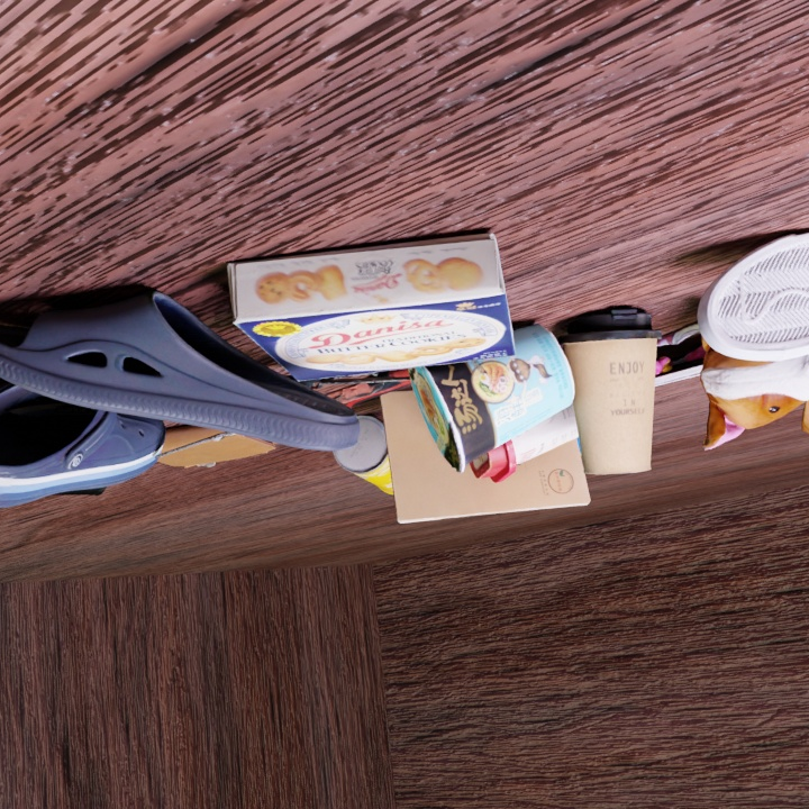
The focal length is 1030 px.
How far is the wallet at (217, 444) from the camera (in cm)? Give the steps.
Opposite edges: (161, 447), (276, 447)
True size across the line of sight: about 13.0 cm
Size in the image = 276 - 161 = 115 px
Distance = focal length * true size / size in the image = 1030 * 13.0 / 115 = 116.4 cm
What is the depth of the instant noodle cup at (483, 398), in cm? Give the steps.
Opposite edges: (426, 424), (568, 363)
True size across the line of sight: about 13.4 cm
Size in the image = sqrt((568 - 426)^2 + (424 - 363)^2) = 155 px
Distance = focal length * true size / size in the image = 1030 * 13.4 / 155 = 89.0 cm
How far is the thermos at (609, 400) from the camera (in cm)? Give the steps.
Opposite edges: (605, 307), (637, 472)
True size across the line of sight: about 15.1 cm
Size in the image = sqrt((637 - 605)^2 + (472 - 307)^2) = 168 px
Distance = focal length * true size / size in the image = 1030 * 15.1 / 168 = 92.6 cm
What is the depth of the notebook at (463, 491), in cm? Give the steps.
Opposite edges: (390, 457), (581, 457)
True size across the line of sight: about 20.3 cm
Size in the image = 581 - 390 = 191 px
Distance = focal length * true size / size in the image = 1030 * 20.3 / 191 = 109.5 cm
